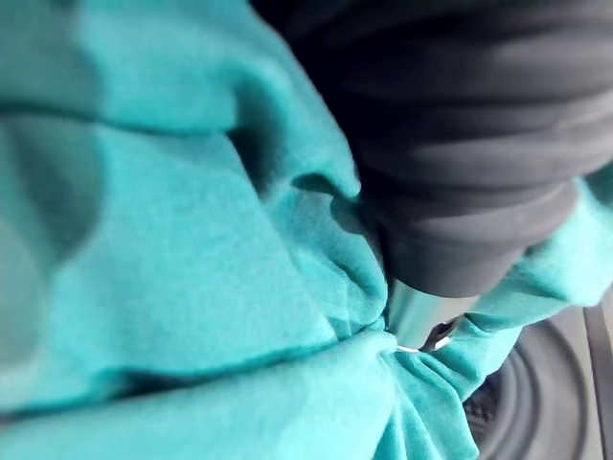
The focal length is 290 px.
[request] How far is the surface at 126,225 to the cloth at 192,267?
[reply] Around 21 mm
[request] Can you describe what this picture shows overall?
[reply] A bunched-up teal fabric fills much of the view, very close to the camera. A dark grey, ridged, rounded shape comes in from the upper right, and there are grey curved rings in the lower right corner.
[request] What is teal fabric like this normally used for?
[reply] Making clothes or household linens
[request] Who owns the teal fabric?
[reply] I can't tell from the photo who owns it.
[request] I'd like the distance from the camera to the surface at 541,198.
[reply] Around 105 mm
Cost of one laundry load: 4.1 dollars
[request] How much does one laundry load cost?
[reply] One laundry load costs 4.1 dollars.
